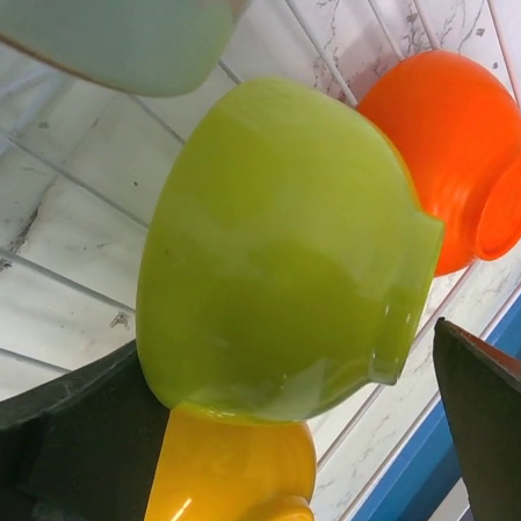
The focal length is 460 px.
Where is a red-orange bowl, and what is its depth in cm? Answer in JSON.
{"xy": [464, 174], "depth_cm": 17.5}
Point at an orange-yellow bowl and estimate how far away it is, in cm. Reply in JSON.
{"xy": [231, 489], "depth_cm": 17.3}
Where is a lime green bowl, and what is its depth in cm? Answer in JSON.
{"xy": [279, 255], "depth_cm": 9.4}
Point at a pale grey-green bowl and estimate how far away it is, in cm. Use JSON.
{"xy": [105, 35], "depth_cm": 4.9}
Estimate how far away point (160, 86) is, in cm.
6.1
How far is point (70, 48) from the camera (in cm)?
4.7
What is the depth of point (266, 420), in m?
0.112
